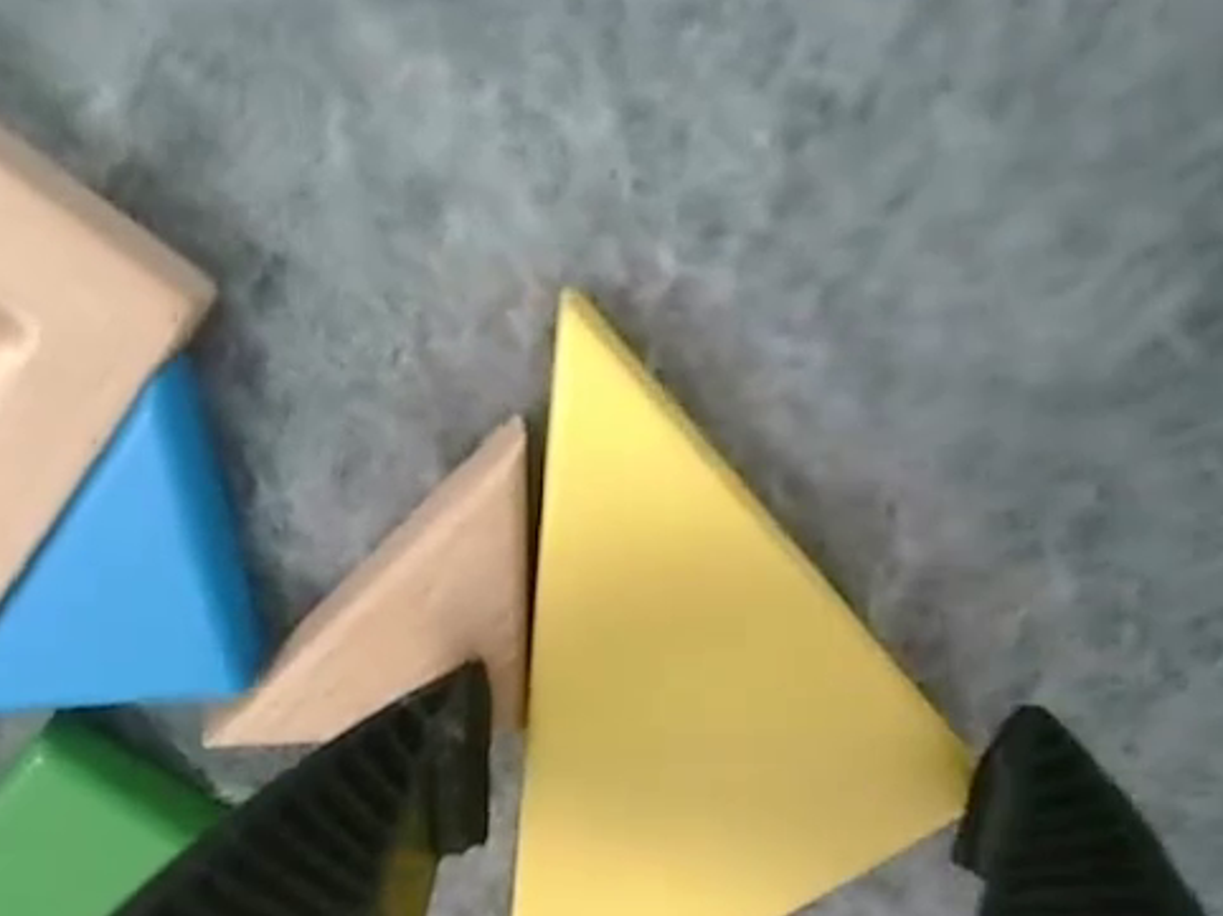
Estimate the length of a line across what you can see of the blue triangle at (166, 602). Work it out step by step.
Real size ≈ 2.4 cm
Edges: (54, 529), (261, 664)
Size in pixels = √((261 − 54)² + (664 − 529)²) = 247 px
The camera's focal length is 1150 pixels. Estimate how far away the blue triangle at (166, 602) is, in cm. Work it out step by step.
Depth = focal length × real size ÷ size in pixels = 1150 × 2.4 ÷ 247 = 11.2 cm
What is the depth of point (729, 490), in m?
0.102
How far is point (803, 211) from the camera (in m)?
0.104
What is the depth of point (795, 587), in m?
0.105
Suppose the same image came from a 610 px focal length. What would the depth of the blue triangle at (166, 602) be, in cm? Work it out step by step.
Depth = focal length × real size ÷ size in pixels = 610 × 2.4 ÷ 247 = 5.9 cm
